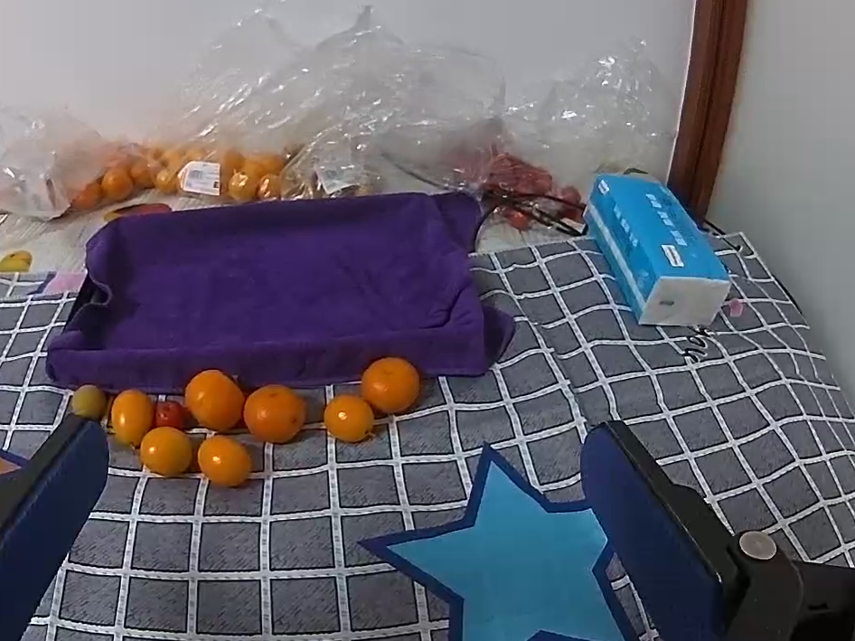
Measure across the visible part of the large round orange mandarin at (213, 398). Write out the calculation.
True size ≈ 4.3 cm
Opposite edges: (197, 375), (234, 427)
Apparent size = √((234 − 197)² + (427 − 375)²) = 64 px
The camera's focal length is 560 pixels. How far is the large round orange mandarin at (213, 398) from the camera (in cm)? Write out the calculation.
Distance from the camera = focal length × true size / apparent size = 560 × 4.3 / 64 = 37.6 cm
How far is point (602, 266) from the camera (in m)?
0.48
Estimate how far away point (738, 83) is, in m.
0.56
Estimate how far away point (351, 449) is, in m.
0.36
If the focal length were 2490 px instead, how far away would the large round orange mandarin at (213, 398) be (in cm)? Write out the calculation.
Distance from the camera = focal length × true size / apparent size = 2490 × 4.3 / 64 = 167.3 cm
